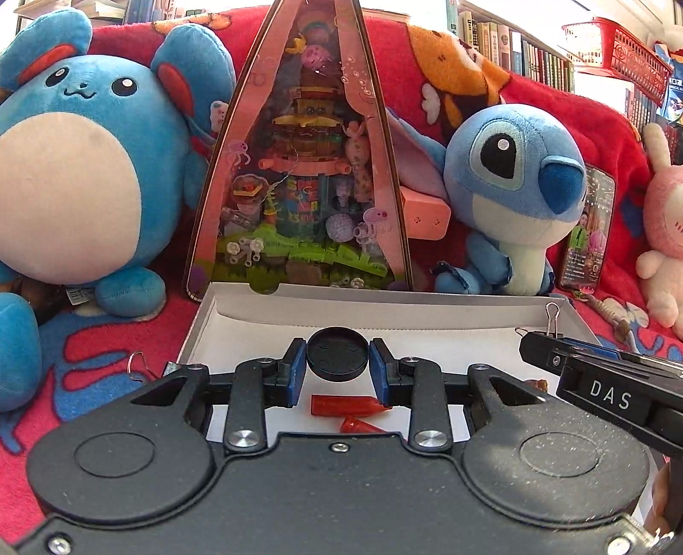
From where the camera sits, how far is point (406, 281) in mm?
231

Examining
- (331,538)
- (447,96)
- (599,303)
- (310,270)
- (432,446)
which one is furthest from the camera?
(599,303)

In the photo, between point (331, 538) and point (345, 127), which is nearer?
point (331, 538)

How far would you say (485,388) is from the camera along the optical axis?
8.0 cm

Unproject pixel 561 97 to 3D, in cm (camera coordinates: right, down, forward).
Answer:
(27.1, -20.9, 27.6)

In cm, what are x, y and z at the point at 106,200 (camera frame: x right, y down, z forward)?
(-14.1, -4.1, 15.1)

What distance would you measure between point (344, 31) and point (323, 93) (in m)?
0.04

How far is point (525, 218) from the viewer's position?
0.669 feet

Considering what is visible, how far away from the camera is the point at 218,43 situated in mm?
164

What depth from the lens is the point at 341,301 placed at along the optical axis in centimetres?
21.7

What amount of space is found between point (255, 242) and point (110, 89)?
153mm

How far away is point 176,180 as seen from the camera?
0.19 metres

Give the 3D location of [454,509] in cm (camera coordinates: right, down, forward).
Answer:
(1.9, 4.0, 3.9)

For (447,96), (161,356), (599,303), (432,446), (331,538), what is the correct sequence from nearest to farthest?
(331,538)
(432,446)
(161,356)
(447,96)
(599,303)

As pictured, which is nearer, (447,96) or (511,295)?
(511,295)

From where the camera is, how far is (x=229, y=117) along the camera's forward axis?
0.16 meters

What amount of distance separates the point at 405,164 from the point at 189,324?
0.696 feet

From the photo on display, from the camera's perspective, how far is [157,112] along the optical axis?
169mm

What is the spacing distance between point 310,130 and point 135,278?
16.2 centimetres

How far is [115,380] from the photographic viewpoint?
0.15 m

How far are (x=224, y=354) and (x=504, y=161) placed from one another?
0.751 ft

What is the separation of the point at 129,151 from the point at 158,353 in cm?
13.1

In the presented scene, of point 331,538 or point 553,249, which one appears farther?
point 553,249
